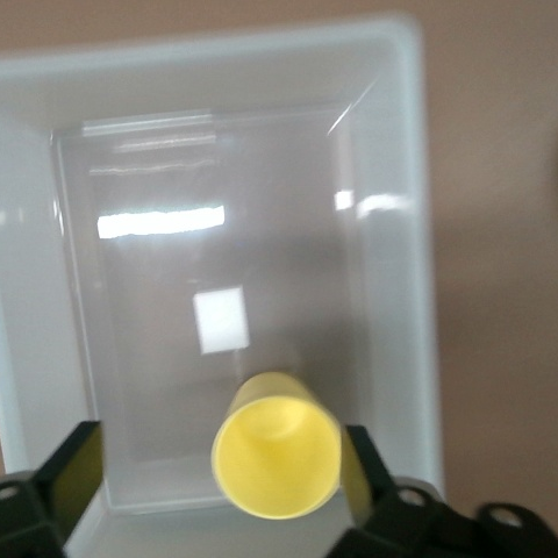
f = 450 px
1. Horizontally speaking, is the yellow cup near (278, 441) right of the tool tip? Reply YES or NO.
YES.
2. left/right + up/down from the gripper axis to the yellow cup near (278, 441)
3.0cm to the right, 7.2cm down.
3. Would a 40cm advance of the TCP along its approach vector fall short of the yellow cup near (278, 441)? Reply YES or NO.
NO.
